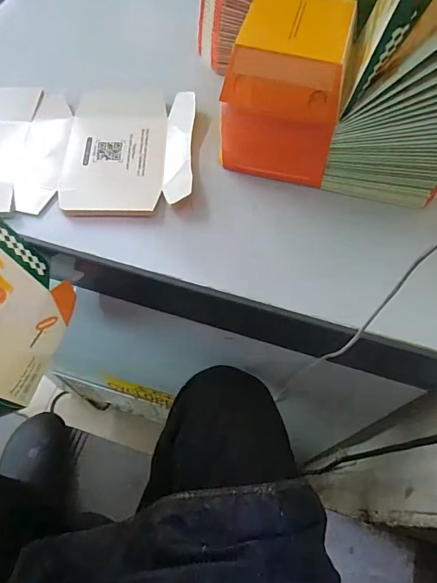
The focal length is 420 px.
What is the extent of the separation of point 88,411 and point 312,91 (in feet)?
3.544

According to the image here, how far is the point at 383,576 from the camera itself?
55.8 centimetres

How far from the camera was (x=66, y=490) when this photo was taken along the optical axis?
744 millimetres

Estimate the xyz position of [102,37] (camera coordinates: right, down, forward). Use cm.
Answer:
(-19.9, -43.5, 72.1)

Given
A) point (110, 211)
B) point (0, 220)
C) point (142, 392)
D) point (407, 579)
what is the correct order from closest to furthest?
point (0, 220) < point (110, 211) < point (407, 579) < point (142, 392)

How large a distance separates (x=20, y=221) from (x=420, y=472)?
509 millimetres

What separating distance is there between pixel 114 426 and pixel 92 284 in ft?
2.748

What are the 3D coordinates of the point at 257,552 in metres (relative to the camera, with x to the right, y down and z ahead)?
(0.038, 0.250, 0.394)

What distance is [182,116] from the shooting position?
0.480 meters

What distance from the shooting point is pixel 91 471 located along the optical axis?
76.9 cm

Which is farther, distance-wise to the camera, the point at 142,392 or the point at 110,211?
the point at 142,392

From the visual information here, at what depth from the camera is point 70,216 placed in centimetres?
42.7

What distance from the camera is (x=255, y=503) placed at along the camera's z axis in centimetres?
41.2

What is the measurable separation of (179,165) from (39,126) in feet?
0.580

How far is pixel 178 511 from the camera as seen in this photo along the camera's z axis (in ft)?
1.370

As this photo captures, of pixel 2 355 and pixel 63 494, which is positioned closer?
pixel 2 355

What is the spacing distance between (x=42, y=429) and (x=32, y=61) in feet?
2.022

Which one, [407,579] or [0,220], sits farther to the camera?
[407,579]

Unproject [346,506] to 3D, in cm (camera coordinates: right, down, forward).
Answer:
(21.2, 35.4, 67.8)

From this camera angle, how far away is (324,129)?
37.6cm

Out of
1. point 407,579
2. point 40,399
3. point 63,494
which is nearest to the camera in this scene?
point 407,579

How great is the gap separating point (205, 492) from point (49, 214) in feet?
1.064

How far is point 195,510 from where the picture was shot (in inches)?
16.25
